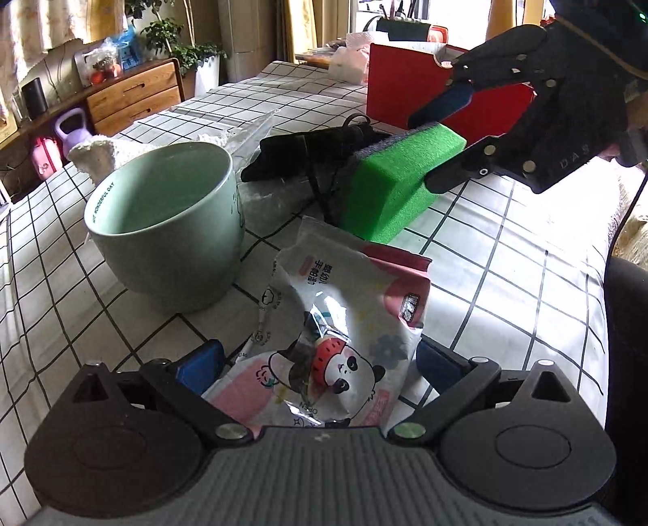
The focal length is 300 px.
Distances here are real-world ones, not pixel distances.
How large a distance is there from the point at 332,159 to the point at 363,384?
0.409 ft

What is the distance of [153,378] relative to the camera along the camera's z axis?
0.080 meters

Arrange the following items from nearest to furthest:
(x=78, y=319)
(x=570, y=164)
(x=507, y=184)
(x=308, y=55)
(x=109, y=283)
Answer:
(x=570, y=164), (x=78, y=319), (x=109, y=283), (x=507, y=184), (x=308, y=55)

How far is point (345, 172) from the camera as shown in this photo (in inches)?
6.48

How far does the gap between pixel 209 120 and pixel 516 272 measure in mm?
427

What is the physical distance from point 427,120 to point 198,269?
0.623 feet

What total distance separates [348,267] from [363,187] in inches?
1.75

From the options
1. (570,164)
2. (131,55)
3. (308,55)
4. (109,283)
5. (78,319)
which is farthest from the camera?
(131,55)

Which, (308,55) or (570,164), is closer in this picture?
(570,164)

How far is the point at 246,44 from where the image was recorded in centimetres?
141.9

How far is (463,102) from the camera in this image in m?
0.182

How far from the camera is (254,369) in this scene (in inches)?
4.90

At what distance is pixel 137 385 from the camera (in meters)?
0.077

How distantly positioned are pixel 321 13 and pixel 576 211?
185.0cm

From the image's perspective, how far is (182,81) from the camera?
1320mm

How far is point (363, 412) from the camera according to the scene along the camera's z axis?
122mm

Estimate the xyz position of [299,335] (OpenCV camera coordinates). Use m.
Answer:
(-0.010, 0.031, 0.139)

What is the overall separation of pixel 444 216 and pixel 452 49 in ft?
1.523

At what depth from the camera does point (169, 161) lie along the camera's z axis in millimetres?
170

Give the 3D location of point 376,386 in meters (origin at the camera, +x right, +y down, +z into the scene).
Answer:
(0.026, 0.054, 0.131)

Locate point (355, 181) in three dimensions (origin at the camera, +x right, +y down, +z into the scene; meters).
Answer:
(0.019, -0.048, 0.161)

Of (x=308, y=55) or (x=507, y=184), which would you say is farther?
(x=308, y=55)

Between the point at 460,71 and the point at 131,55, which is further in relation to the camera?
the point at 131,55
